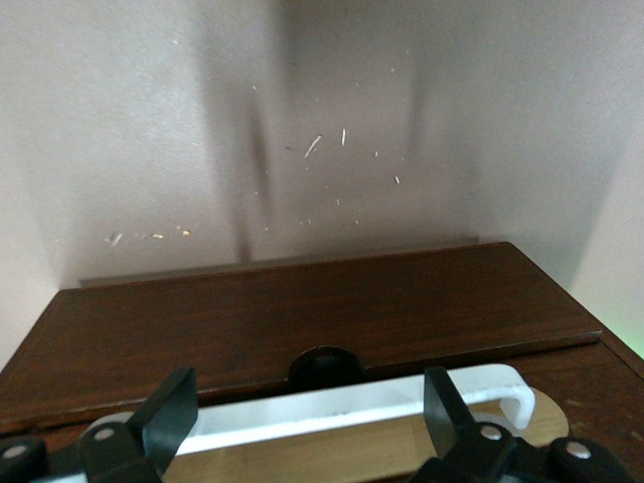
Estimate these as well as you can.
How far does the camera sit from the spot at pixel column 489, row 269? A rough figure will do. -> 0.28 m
The handle at pixel column 342, row 408: more than 0.4 m from the lens or not? Yes or no? -> no
What depth would a depth sensor at the camera report for the spot at pixel column 222, row 467? A rough figure will do. -> 0.16 m
What's the z-distance of the spot at pixel column 140, row 227 from the camera? A rough figure will do. -> 0.26 m
If you measured from the camera, how much farther would the spot at pixel column 523, row 131 be than the spot at pixel column 50, row 114? A rough figure will do. -> 0.05 m
How far does the spot at pixel column 541, row 280 lie from the point of view of this shot? A rough figure will do. -> 0.27 m
